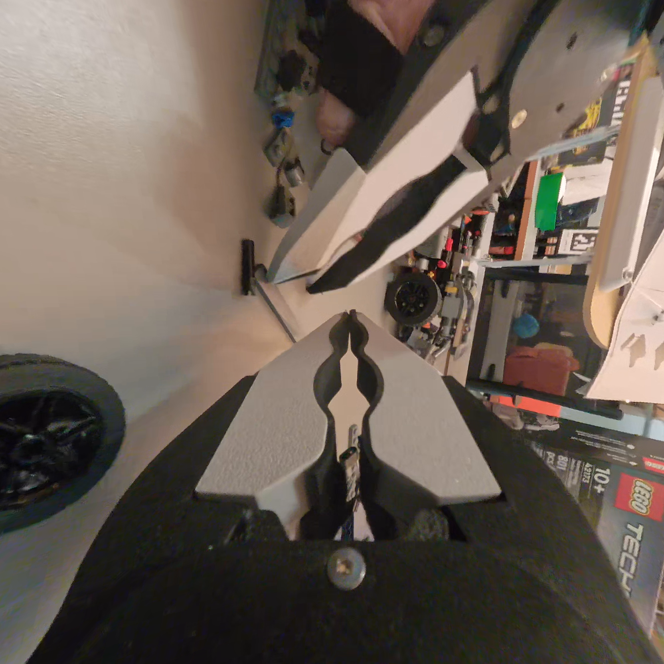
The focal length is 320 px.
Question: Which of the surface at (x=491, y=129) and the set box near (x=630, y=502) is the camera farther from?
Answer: The set box near (x=630, y=502)

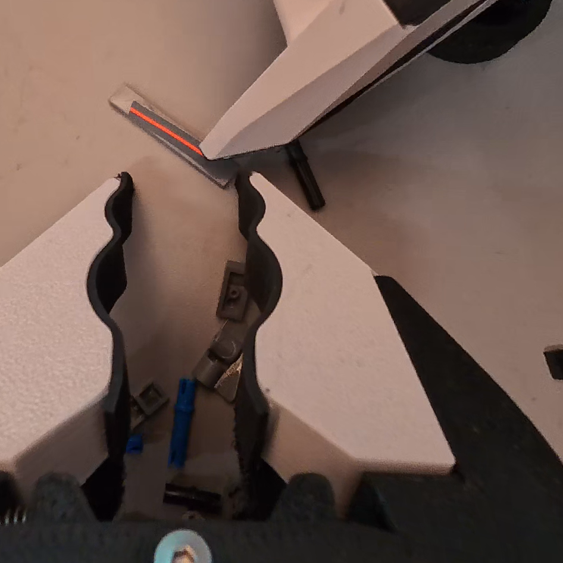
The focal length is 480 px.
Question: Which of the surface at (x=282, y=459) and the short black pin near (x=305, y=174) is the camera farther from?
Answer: The short black pin near (x=305, y=174)

